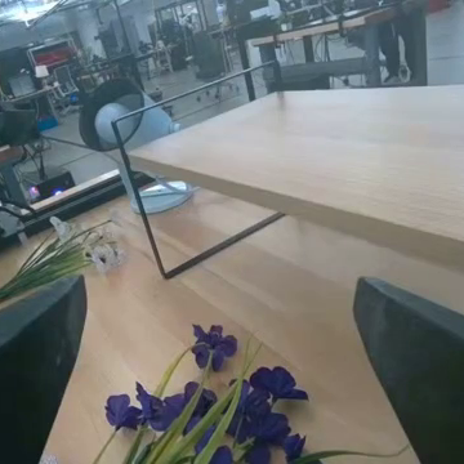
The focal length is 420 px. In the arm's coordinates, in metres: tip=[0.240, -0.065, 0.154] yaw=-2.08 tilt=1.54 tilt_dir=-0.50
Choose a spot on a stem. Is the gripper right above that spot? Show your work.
Stem: at (117, 429)
Spot straight below the gripper: below the picture
Offset right in the picture ≈ -0.106 m
Offset up in the picture ≈ 0.120 m
Picture right, in the arm's axes = (cos(yaw), sin(yaw)) = (cos(-2.08), sin(-2.08)) = (-0.487, -0.873)
Picture up, in the arm's axes = (-sin(yaw), cos(yaw)) = (0.873, -0.487)
Move = offset right × picture right + offset up × picture up = -0.106 × (-0.487, -0.873) + 0.120 × (0.873, -0.487) = (0.156, 0.034) m
Target = tip + move = (0.240, -0.065) + (0.156, 0.034) = (0.396, -0.031) m
Length of the move = √(0.156² + 0.034²) = 0.160 m
Lined up (within 0.02 m)? 0.160 ≥ 0.02, so no
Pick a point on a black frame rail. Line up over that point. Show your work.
Black frame rail: at (169, 275)
Spot straight below the gripper: below the picture
Offset right in the picture ≈ -0.072 m
Offset up in the picture ≈ 0.318 m
Picture right, in the arm's axes = (cos(yaw), sin(yaw)) = (cos(-2.08), sin(-2.08)) = (-0.487, -0.873)
Picture up, in the arm's axes = (-sin(yaw), cos(yaw)) = (0.873, -0.487)
Move = offset right × picture right + offset up × picture up = -0.072 × (-0.487, -0.873) + 0.318 × (0.873, -0.487) = (0.313, -0.092) m
Target = tip + move = (0.240, -0.065) + (0.313, -0.092) = (0.553, -0.157) m
Length of the move = √(0.313² + (-0.092)²) = 0.326 m
Already lined up (within 0.02 m)? 0.326 ≥ 0.02, so no
